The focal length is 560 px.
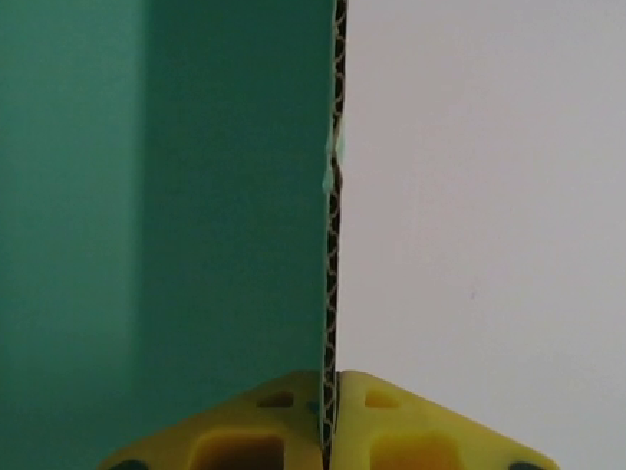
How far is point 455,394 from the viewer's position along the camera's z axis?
0.471 ft

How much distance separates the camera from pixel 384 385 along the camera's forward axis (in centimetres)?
8.8

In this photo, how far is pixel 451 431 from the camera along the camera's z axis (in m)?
0.072

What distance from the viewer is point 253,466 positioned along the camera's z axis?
7.7 cm

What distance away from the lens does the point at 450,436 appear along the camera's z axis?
0.236 feet

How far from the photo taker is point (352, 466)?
2.57 inches
